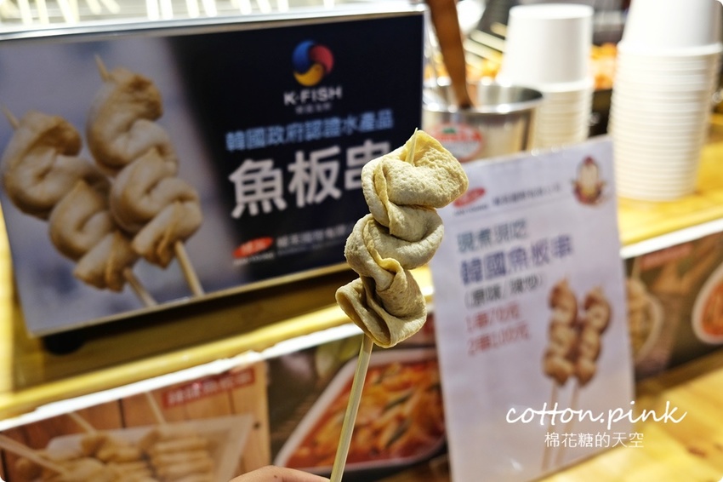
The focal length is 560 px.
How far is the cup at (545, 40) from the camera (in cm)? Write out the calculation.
Opposite edges: (505, 44), (591, 44)
True size ≈ 9.9 cm
Apparent size = 591 - 505 = 86 px
Depth = focal length × true size / apparent size = 560 × 9.9 / 86 = 64.5 cm
